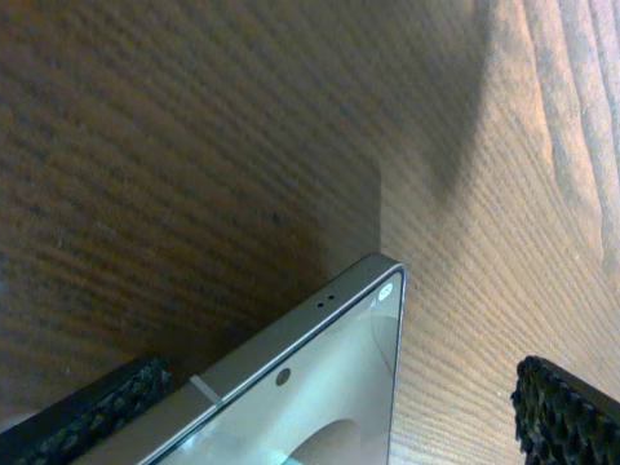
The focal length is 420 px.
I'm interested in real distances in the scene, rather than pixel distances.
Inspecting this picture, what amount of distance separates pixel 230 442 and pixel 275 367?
17 millimetres

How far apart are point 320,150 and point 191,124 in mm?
31

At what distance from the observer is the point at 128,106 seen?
0.078 metres

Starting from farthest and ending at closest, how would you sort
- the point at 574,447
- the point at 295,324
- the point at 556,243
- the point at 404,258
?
the point at 556,243, the point at 404,258, the point at 295,324, the point at 574,447

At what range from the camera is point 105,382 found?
0.081 metres

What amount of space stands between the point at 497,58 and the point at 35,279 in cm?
12.7

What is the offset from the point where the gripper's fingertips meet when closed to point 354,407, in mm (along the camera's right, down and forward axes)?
(6, 16, 24)

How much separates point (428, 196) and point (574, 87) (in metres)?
0.073

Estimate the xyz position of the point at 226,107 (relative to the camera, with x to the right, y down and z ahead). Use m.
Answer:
(-0.017, -0.025, 0.087)

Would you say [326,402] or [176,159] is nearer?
[176,159]

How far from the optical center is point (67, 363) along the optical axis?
90 mm

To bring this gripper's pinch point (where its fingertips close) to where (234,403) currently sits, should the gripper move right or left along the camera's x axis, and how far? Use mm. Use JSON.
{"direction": "left", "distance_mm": 21}

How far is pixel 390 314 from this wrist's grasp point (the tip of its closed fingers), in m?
0.030

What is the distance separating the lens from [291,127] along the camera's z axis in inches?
3.74

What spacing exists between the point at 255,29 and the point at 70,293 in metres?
0.063

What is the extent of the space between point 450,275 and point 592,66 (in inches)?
3.61

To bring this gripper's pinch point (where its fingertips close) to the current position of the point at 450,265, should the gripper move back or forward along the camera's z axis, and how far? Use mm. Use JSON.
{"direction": "forward", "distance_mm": 46}

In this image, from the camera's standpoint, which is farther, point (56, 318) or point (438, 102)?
point (438, 102)

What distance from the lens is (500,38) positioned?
11.7 centimetres

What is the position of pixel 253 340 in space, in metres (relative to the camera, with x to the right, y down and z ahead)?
(-0.013, 0.025, 0.097)

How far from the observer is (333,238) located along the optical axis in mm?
112

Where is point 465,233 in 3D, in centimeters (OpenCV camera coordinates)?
(5.3, 0.0, 13.9)

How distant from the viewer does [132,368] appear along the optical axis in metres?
0.089

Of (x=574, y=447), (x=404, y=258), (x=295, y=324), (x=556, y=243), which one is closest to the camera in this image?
(x=574, y=447)

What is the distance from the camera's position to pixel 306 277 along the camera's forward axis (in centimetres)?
11.2

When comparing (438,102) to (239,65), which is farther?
(438,102)

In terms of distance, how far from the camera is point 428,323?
0.480 feet
